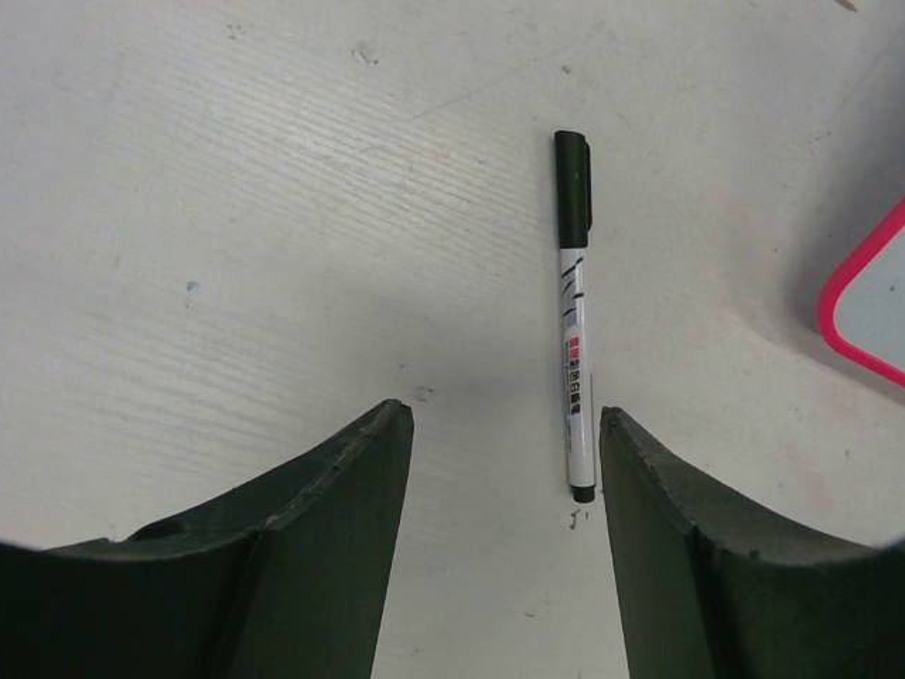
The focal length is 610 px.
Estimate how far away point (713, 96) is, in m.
0.240
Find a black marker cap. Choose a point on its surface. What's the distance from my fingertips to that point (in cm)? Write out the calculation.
Where the fingertips would meet: pixel (501, 416), depth ≈ 14.9 cm
Black marker cap: pixel (573, 183), depth ≈ 22.2 cm
Ahead = object depth − fingertip depth = 22.2 − 14.9 = 7.3 cm
Right of the fingertips ≈ 2.4 cm
Down from the fingertips ≈ -7.6 cm
Straight-line distance = √(ahead² + right² + down²) = √(7.3² + 2.4² + (-7.6)²) = 10.8 cm
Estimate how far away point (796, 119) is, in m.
0.249
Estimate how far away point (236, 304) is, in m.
0.210
